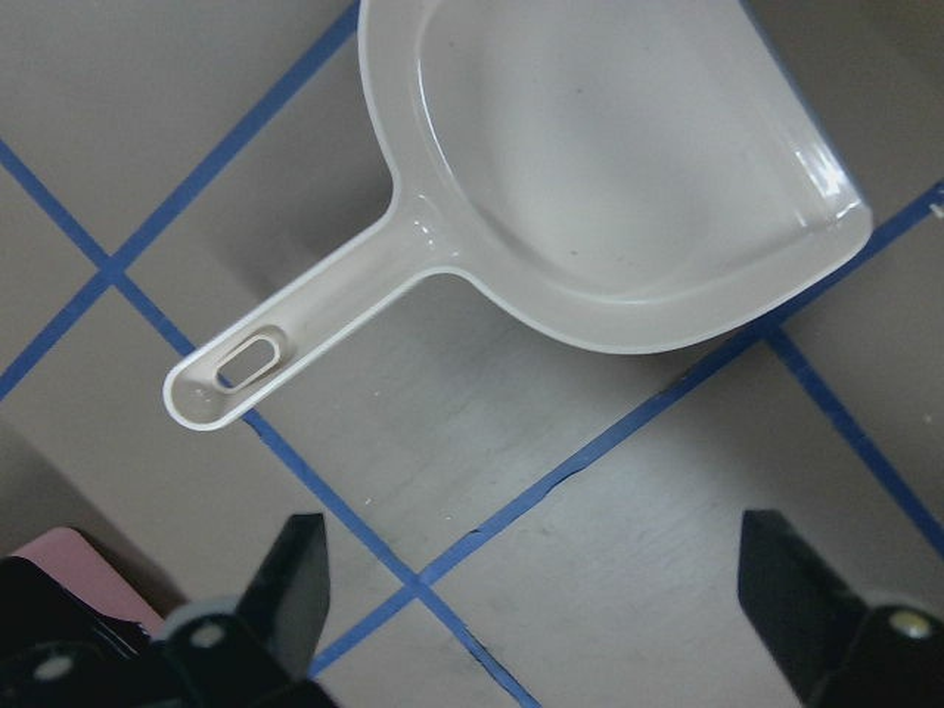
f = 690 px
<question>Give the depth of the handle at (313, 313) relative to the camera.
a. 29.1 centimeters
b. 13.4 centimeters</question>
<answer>a. 29.1 centimeters</answer>
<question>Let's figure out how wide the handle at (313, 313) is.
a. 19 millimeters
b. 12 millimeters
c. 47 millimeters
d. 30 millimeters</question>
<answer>d. 30 millimeters</answer>
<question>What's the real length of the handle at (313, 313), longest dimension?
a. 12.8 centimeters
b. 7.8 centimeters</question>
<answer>a. 12.8 centimeters</answer>
